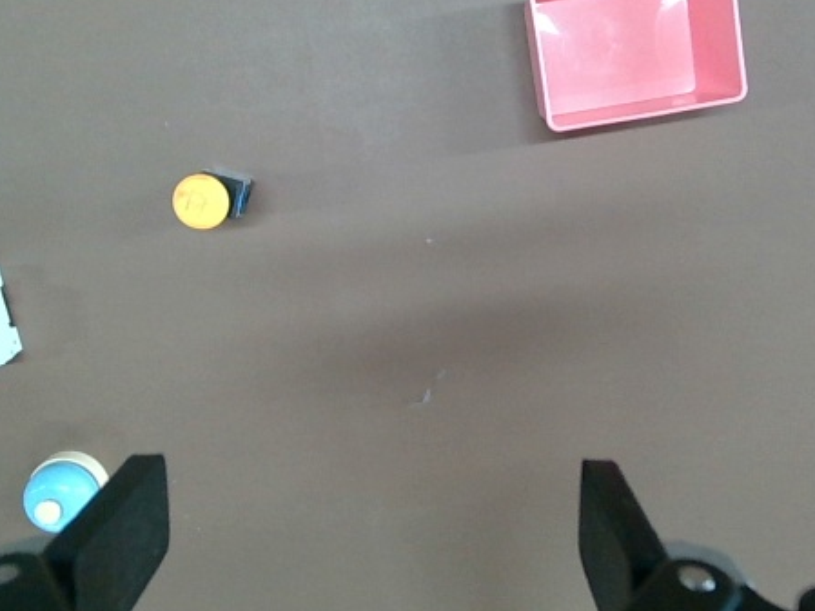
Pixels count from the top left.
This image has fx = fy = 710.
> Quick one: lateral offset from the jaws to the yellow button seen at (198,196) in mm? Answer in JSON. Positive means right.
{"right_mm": -145}
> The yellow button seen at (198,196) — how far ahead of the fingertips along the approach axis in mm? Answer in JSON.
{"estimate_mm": 332}
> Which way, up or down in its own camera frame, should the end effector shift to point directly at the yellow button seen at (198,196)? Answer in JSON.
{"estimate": "up"}
